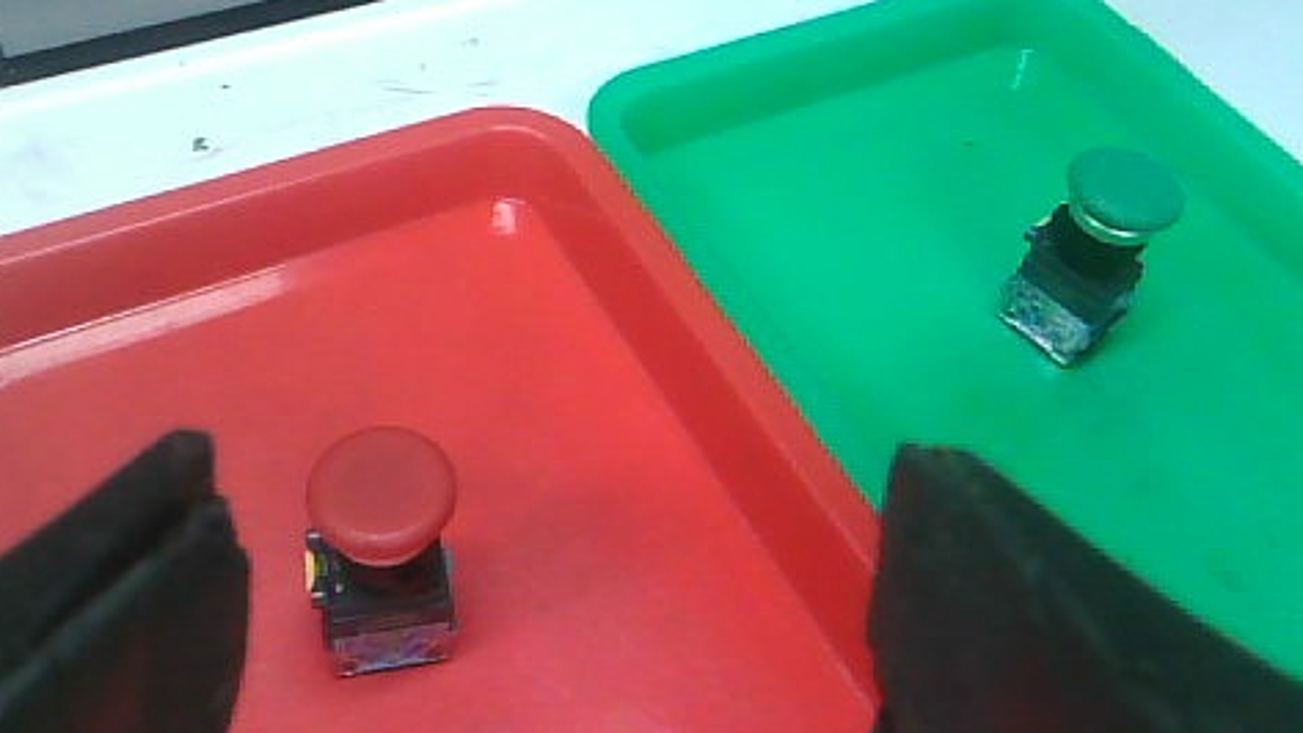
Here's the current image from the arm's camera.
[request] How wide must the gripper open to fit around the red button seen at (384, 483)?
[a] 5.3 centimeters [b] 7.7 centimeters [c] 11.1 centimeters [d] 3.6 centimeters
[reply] [d] 3.6 centimeters
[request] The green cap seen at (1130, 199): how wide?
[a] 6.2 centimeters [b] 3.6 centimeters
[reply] [b] 3.6 centimeters
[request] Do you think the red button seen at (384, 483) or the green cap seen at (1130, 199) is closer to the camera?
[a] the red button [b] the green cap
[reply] [a] the red button
